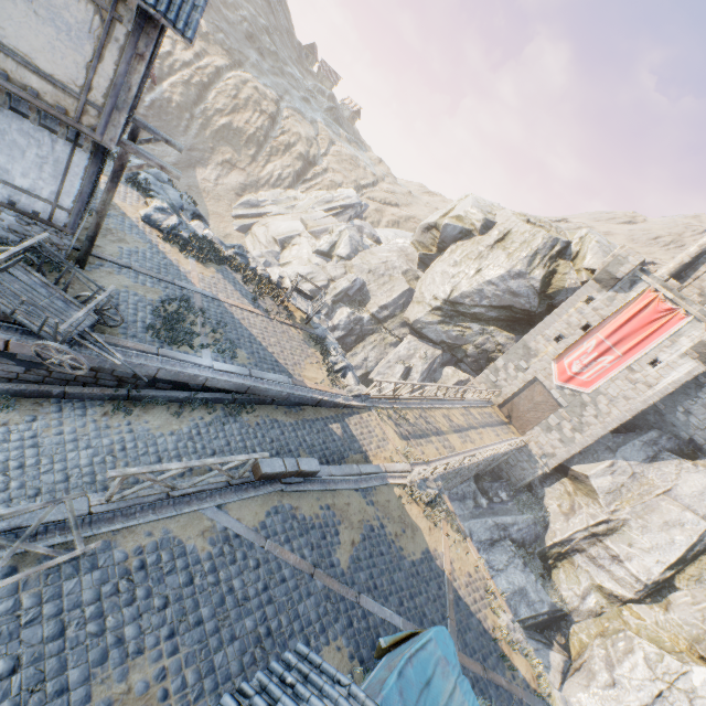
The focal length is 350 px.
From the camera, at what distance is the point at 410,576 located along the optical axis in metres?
10.6

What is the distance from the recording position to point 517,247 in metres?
31.7

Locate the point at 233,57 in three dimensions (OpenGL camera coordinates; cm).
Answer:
(-1938, 4778, -5716)

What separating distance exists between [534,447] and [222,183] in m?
45.5

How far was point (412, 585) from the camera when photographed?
10391mm

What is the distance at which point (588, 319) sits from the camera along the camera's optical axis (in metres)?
26.5

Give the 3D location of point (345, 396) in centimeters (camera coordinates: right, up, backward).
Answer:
(-31, -189, -1530)

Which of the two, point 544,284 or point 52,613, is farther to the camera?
point 544,284

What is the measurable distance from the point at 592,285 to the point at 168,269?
28.4 m

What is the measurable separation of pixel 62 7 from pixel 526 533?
3182 centimetres

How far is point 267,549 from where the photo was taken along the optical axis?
828 centimetres

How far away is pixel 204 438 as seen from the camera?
35.6ft

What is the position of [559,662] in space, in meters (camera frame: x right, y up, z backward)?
(11.08, -16.57, -18.91)

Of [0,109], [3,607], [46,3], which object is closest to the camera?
[3,607]

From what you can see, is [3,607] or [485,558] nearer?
[3,607]

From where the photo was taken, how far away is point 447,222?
122 feet

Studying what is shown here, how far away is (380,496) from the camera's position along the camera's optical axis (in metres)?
12.2

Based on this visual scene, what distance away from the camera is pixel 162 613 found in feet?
20.5

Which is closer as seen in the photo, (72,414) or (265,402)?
(72,414)

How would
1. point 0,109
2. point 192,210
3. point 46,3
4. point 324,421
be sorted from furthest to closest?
point 192,210 > point 324,421 > point 0,109 > point 46,3

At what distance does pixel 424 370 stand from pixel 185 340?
81.7 ft

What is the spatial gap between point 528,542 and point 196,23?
3047cm

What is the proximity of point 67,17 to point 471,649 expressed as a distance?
1789 centimetres
